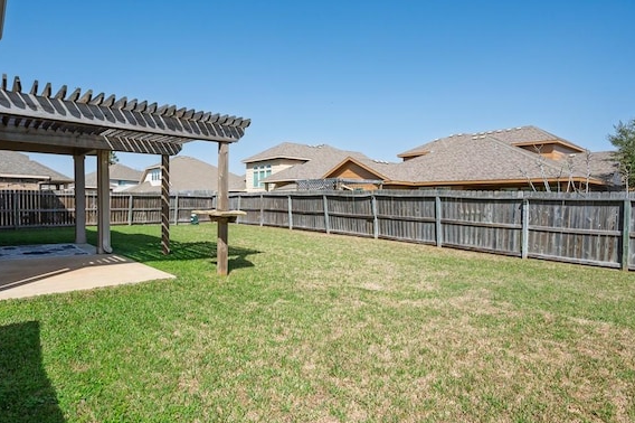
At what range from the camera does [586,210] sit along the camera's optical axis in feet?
27.9

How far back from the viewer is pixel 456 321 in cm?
453

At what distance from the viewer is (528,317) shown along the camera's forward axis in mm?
4773

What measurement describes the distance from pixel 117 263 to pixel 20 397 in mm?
5360

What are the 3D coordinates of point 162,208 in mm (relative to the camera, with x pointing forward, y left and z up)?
(9330, 3770, 67)

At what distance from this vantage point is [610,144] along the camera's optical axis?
21469mm

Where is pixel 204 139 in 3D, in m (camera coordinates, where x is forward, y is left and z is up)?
(6.55, 1.93, 1.22)

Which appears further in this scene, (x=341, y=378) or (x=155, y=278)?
(x=155, y=278)

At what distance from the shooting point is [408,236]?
39.4 feet

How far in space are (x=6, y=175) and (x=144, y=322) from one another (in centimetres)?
2351

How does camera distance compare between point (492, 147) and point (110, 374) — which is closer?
point (110, 374)

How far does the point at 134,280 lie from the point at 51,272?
5.58 feet

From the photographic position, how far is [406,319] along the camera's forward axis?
15.0 feet

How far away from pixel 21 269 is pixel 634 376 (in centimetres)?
858

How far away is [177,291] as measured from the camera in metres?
5.48

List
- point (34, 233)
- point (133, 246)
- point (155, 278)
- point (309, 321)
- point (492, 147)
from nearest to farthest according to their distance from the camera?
point (309, 321)
point (155, 278)
point (133, 246)
point (34, 233)
point (492, 147)

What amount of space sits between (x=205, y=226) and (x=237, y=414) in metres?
15.3

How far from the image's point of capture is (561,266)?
8.38 meters

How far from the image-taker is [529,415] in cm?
264

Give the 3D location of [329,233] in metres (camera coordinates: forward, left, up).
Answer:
(14.54, -0.43, -0.82)

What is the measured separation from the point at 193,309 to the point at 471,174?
15269 mm

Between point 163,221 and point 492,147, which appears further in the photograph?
point 492,147

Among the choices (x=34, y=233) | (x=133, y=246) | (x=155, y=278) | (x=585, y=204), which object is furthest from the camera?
(x=34, y=233)
